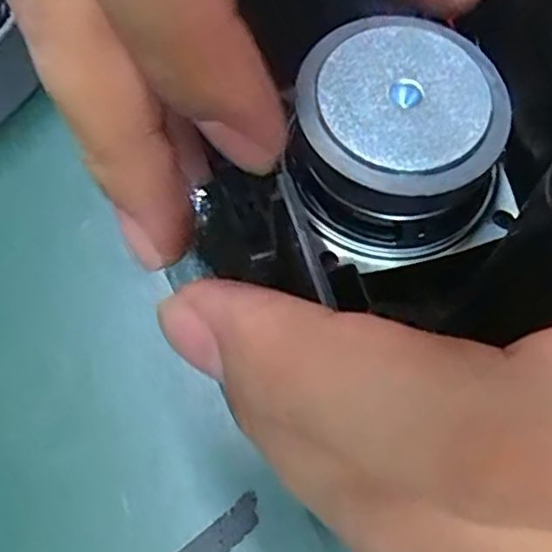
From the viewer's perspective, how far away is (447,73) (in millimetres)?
134

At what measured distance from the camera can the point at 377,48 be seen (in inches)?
5.39

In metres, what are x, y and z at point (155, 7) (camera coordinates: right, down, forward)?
(-0.015, -0.035, 0.092)

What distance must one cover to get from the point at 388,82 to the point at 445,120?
0.014 metres

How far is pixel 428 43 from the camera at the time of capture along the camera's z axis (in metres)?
0.137

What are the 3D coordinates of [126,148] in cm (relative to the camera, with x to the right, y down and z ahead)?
(-2.5, -2.2, 12.2)

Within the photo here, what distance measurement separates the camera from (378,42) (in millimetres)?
137

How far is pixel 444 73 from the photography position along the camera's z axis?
0.440ft

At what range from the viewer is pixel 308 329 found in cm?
7.9

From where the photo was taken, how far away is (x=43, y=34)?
11.4cm

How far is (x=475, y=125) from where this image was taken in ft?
0.423

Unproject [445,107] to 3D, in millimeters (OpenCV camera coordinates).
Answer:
(35, -34, 131)

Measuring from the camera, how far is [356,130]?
0.424 feet
